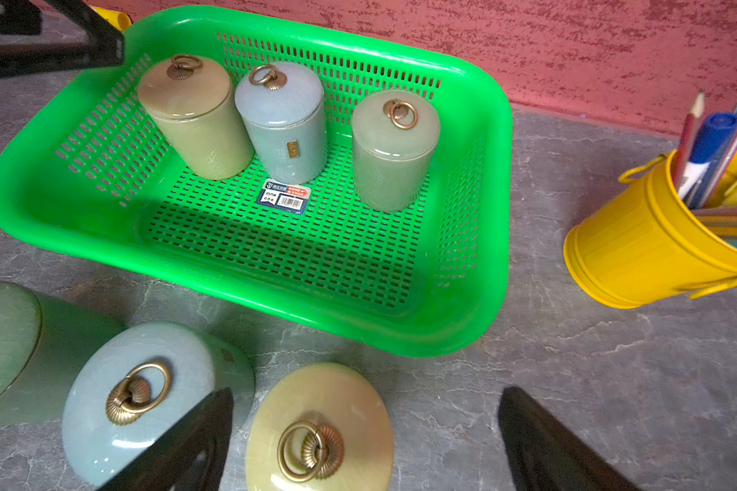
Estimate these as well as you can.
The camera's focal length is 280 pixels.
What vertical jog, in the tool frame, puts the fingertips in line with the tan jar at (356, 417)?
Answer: Down: 5.9 cm.
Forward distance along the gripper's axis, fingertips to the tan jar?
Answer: Approximately 3.6 cm.
